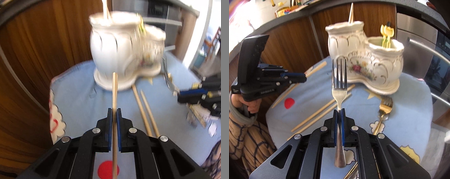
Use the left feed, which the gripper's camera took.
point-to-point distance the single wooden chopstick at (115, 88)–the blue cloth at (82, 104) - 93 mm
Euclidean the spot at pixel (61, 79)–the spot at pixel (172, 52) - 911 mm
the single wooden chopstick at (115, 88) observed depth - 137 mm
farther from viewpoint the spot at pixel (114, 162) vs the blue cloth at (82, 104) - The blue cloth at (82, 104)
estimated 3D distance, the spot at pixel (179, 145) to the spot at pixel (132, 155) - 96 mm
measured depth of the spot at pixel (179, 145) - 133 mm
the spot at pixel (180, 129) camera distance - 153 mm
